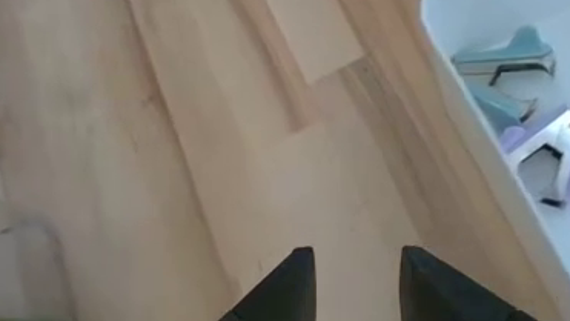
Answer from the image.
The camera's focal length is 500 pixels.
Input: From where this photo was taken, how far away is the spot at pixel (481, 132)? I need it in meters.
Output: 0.219 m
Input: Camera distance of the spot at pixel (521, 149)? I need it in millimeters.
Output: 255 mm
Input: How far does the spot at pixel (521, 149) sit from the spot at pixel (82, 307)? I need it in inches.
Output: 11.1 in
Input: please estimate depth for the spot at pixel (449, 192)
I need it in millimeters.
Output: 276 mm
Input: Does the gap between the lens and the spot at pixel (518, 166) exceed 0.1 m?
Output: Yes
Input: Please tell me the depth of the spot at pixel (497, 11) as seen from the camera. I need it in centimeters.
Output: 26.3 cm
